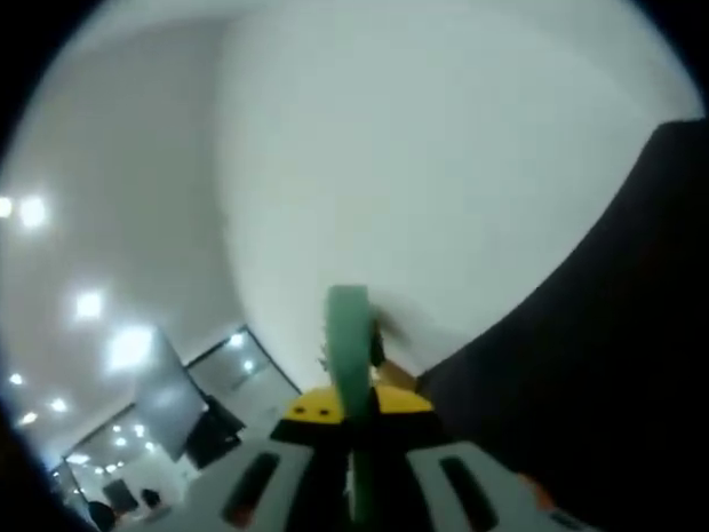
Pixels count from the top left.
(1) Is the spot at 477,128 nearer to the camera than the spot at 349,280, or the other way round?
Solution: The spot at 477,128.
(2) What distance separates the spot at 520,153 from the camera?
Solution: 0.307 m.
(3) What is the depth value of the spot at 253,109?
Solution: 0.746 m.
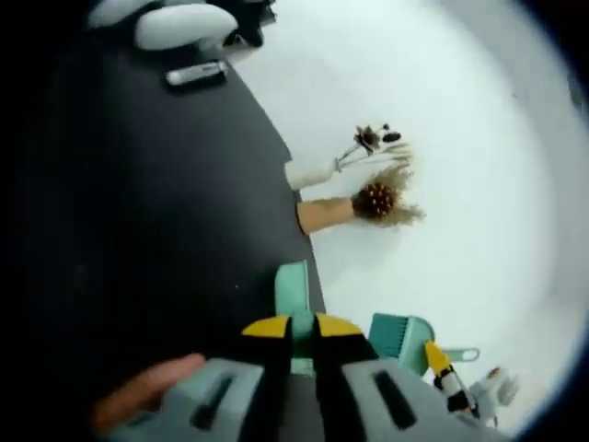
(4) Is the black bench located at 156,212 nearer to the camera than the white wall located at 460,157, or the other way round?
Solution: The black bench.
(5) What distance separates the spot at 431,347 from the camera?
Solution: 0.176 m.
(6) What is the depth value of the spot at 253,166?
Solution: 0.249 m.
